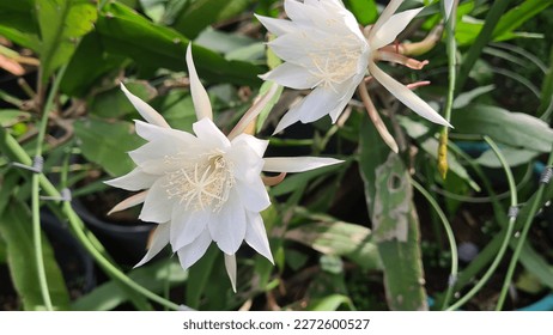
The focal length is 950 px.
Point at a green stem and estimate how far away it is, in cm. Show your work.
Location: (38, 190)
Edge pixels: (46, 308), (62, 68)
Span in pixels = sqrt((62 - 46)^2 + (308 - 68)^2) = 241 px
Physical span ≈ 18.1 cm
Distance from the camera = focal length * physical span / span in pixels = 950 * 18.1 / 241 = 71.3 cm
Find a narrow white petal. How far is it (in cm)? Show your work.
Location: (407, 96)
Edge pixels: (369, 67), (450, 126)
Span in pixels = sqrt((450 - 369)^2 + (126 - 67)^2) = 100 px
Physical span ≈ 6.7 cm
Distance from the camera = focal length * physical span / span in pixels = 950 * 6.7 / 100 = 63.6 cm
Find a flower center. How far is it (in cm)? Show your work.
Location: (201, 182)
Edge pixels: (165, 189), (232, 175)
Span in pixels = sqrt((232 - 165)^2 + (189 - 175)^2) = 68 px
Physical span ≈ 4.8 cm
Distance from the camera = focal length * physical span / span in pixels = 950 * 4.8 / 68 = 67.1 cm
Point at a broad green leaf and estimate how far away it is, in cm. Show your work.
Location: (393, 220)
Edge pixels: (364, 117), (412, 309)
Span in pixels = sqrt((412 - 364)^2 + (309 - 117)^2) = 198 px
Physical span ≈ 16.4 cm
Distance from the camera = focal length * physical span / span in pixels = 950 * 16.4 / 198 = 78.7 cm
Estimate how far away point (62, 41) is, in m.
0.797
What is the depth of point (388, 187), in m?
0.800
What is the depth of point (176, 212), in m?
0.653
